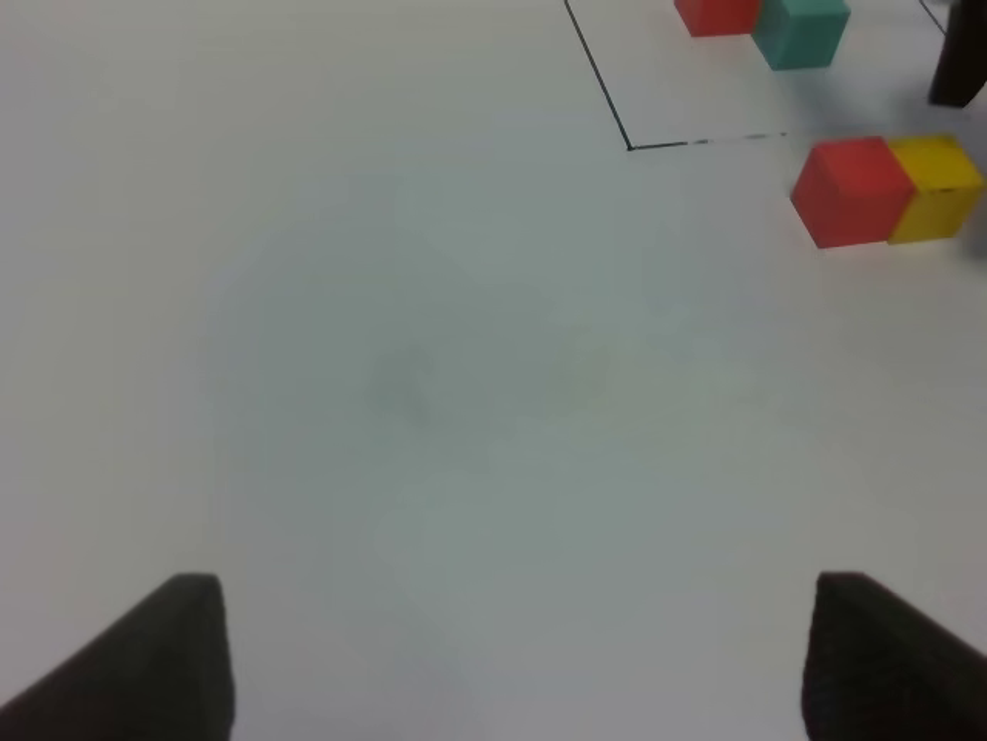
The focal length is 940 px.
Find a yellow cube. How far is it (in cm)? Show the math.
Pixel: (947, 181)
Edges: (936, 136), (936, 238)
Size in the image = 238 - 136 = 102 px
Real size: about 5.3 cm
Distance from the camera = focal length * real size / size in the image = 940 * 5.3 / 102 = 48.8 cm
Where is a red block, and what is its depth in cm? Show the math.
Pixel: (852, 193)
Edges: (793, 199), (911, 184)
Size in the image = sqrt((911 - 793)^2 + (199 - 184)^2) = 119 px
Real size: about 5.9 cm
Distance from the camera = focal length * real size / size in the image = 940 * 5.9 / 119 = 46.6 cm
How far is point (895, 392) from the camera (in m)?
0.440
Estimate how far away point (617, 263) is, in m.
0.484
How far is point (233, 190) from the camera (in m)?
0.506
